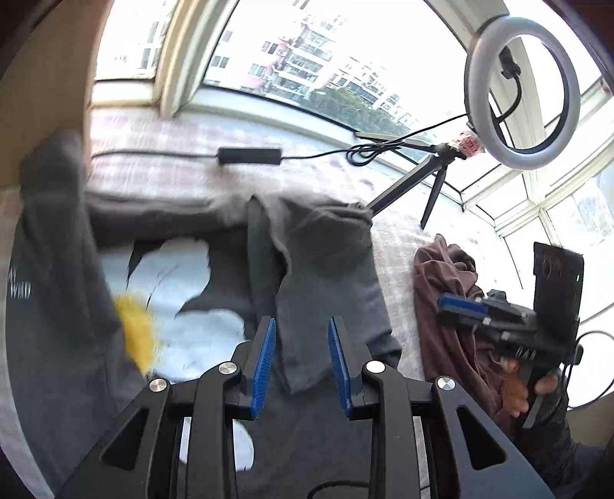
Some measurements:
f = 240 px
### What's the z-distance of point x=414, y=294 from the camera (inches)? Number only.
12.1

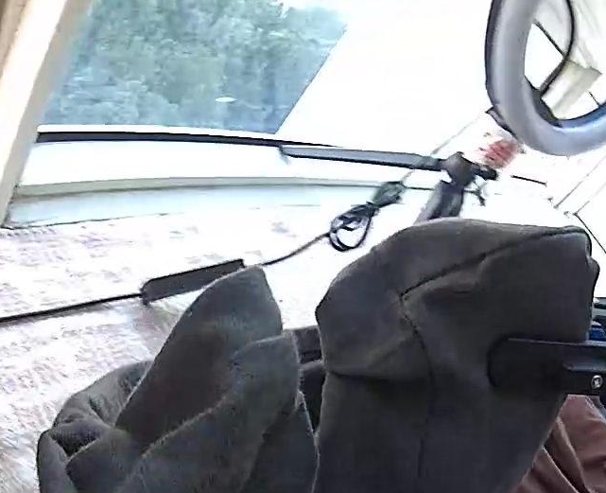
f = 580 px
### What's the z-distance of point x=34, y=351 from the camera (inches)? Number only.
9.9

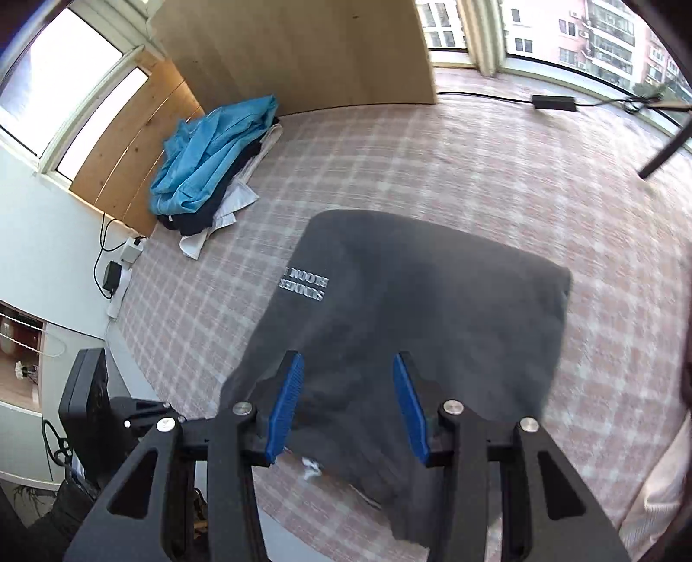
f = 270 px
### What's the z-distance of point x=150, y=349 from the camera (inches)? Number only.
14.0

